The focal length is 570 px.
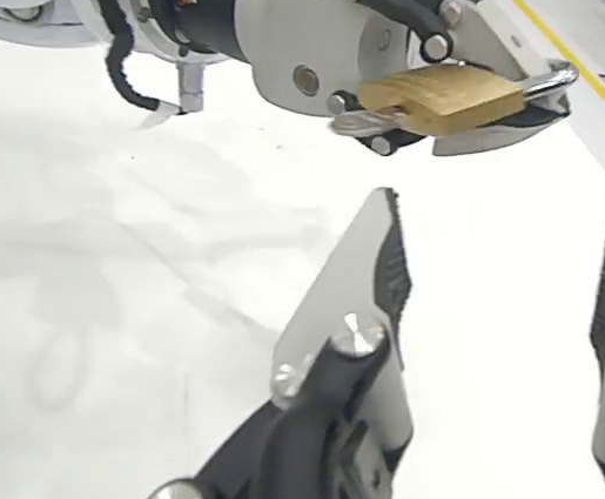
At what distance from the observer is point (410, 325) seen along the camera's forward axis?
14.53 inches

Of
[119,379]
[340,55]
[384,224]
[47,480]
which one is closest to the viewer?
[384,224]

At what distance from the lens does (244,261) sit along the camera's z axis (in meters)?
0.39

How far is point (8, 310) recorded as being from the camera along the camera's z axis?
0.34 m

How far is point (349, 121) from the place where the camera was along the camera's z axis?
0.678 ft

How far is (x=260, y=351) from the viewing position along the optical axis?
34.5cm

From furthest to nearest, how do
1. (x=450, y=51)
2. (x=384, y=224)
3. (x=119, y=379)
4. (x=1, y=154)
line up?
(x=1, y=154), (x=119, y=379), (x=450, y=51), (x=384, y=224)

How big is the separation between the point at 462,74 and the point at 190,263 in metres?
0.25

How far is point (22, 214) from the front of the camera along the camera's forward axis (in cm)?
38.5

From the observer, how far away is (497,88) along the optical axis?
15.6cm

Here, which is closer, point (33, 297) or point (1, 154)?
point (33, 297)

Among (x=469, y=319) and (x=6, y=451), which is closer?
(x=6, y=451)

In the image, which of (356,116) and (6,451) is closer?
(356,116)

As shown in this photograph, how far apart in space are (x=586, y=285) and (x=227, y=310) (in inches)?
10.71

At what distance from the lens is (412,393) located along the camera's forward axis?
337 millimetres

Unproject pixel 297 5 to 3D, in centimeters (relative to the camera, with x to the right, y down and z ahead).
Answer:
(-0.3, -8.3, 19.3)

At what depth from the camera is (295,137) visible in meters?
0.48

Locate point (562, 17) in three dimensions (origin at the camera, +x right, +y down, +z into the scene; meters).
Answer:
(1.514, -1.408, 3.025)

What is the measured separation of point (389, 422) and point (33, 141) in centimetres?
39.7

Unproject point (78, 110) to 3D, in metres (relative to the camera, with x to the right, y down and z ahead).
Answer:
(-0.159, -0.102, 0.455)

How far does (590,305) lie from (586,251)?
0.06 meters

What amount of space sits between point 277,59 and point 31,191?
246 mm

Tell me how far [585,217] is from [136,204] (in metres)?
0.37
